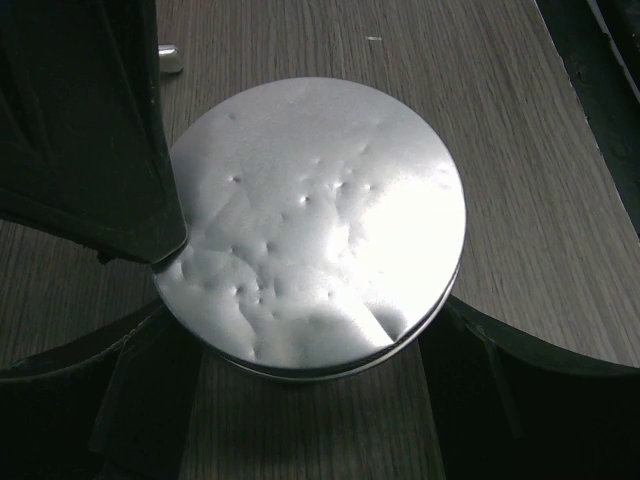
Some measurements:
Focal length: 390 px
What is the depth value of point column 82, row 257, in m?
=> About 0.171 m
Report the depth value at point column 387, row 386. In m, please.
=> About 0.145 m
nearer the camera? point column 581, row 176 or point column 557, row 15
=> Point column 581, row 176
